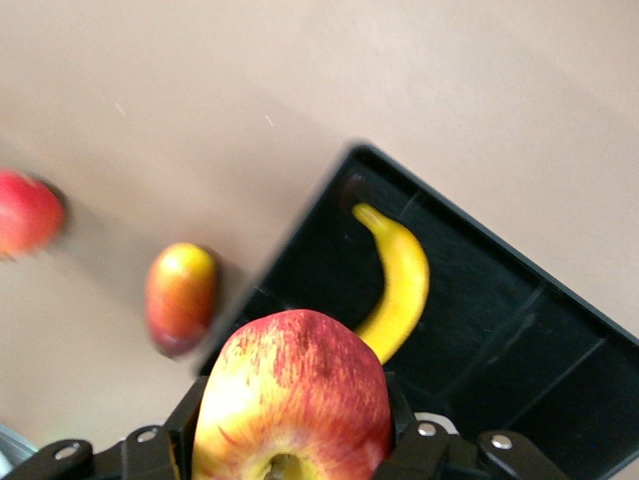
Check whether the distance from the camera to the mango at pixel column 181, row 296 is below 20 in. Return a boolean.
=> True
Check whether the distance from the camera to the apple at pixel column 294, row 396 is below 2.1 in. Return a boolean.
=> False
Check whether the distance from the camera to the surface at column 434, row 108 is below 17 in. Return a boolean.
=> True
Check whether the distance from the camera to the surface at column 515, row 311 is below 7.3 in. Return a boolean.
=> False
